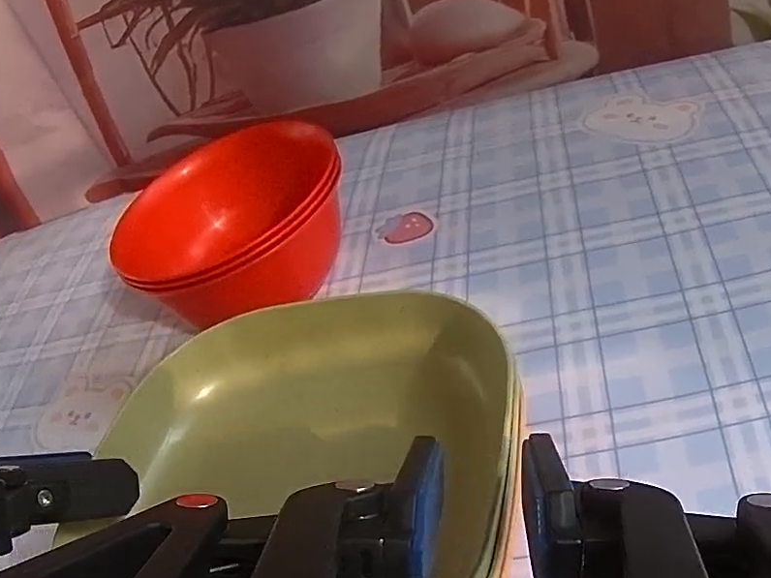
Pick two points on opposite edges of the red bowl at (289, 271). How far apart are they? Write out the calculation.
Physical size: about 8.0 cm
Edges: (179, 315), (340, 234)
Size in the image = sqrt((340 - 179)^2 + (315 - 234)^2) = 180 px
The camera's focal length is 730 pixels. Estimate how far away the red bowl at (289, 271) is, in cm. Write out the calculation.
Depth = focal length * physical size / size in the image = 730 * 8.0 / 180 = 32.4 cm
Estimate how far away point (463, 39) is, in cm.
53.2
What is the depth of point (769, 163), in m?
0.317
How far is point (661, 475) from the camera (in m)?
0.217
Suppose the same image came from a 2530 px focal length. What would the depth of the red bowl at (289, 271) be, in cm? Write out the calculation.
Depth = focal length * physical size / size in the image = 2530 * 8.0 / 180 = 112.4 cm
